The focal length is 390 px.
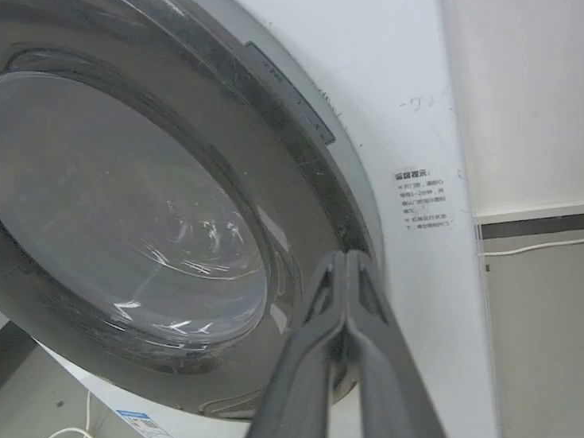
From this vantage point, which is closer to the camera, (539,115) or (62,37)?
(62,37)

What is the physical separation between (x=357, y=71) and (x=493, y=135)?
630 millimetres

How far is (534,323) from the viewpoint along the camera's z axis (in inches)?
25.67

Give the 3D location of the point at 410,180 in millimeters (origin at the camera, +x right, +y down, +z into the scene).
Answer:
(76, -25, 245)

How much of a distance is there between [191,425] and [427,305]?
18.68 inches

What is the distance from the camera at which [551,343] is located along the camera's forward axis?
60.9 centimetres

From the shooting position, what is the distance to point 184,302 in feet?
1.455

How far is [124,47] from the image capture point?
0.216 m

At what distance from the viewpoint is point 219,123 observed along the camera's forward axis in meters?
0.220

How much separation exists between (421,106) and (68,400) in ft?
3.617

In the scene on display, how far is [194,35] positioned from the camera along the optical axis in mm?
195

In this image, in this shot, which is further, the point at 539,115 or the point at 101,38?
the point at 539,115

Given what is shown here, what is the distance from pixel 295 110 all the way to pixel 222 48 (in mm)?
45

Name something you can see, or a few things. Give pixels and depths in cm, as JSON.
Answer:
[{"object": "door", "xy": [107, 198], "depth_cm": 39.5}]

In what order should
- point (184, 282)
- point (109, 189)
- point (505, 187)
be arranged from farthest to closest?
point (505, 187) → point (184, 282) → point (109, 189)

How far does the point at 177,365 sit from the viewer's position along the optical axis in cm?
43.9

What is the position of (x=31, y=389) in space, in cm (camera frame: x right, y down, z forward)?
(-69.5, 45.6, 107.8)

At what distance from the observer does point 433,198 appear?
247 mm
